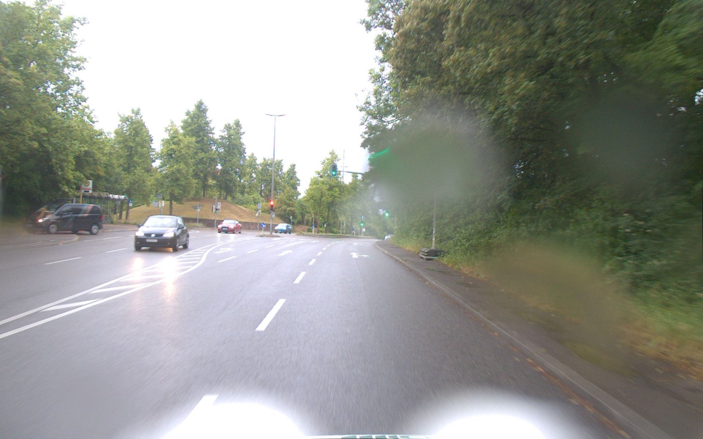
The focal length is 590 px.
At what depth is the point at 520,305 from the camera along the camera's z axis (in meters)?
10.1

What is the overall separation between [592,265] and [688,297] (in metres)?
2.52

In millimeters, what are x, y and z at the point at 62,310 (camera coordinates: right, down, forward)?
(-4520, 1377, 9079)

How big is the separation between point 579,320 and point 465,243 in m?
11.6

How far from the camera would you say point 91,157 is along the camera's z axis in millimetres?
43724

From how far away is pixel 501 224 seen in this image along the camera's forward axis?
700 inches

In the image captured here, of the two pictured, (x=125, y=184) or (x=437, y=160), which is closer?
(x=437, y=160)

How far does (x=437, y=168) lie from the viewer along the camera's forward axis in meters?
23.2

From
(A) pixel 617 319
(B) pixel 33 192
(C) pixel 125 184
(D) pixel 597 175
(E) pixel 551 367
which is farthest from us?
(C) pixel 125 184

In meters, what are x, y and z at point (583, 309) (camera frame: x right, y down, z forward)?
(3.29, 1.29, 8.59)

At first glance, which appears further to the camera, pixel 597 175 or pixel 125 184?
pixel 125 184

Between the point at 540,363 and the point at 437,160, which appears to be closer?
the point at 540,363

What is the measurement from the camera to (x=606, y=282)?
9.26 metres

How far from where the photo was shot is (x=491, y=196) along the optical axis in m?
17.4

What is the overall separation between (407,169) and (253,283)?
87.4 ft

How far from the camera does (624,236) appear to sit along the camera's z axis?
413 inches

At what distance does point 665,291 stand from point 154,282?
10.1 m

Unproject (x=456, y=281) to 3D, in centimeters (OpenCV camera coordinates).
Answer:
(231, 146, 1383)

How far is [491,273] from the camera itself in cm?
1476

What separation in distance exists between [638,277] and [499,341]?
3.16m

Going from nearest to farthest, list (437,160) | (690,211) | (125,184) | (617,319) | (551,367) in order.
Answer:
(551,367) < (617,319) < (690,211) < (437,160) < (125,184)

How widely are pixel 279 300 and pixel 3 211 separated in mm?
34171

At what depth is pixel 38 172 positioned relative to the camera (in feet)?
127
